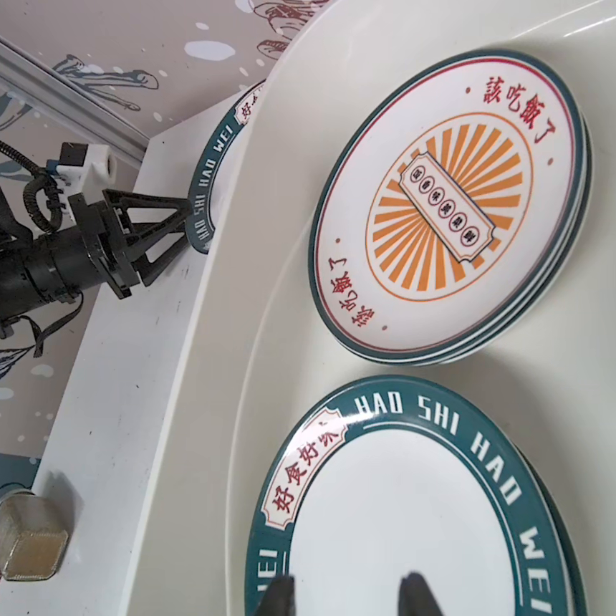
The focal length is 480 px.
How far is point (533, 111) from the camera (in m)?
0.26
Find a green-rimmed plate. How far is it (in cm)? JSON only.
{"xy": [402, 487], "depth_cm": 25.2}
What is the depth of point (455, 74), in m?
0.30
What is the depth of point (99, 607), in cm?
43.7
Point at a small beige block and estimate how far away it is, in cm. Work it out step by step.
Location: (29, 535)
Edge pixels: (30, 491), (30, 580)
Span in the image = 580 - 491 = 89 px
Actual span ≈ 9.2 cm
Depth = focal length · actual span / span in the image = 480 · 9.2 / 89 = 49.6 cm
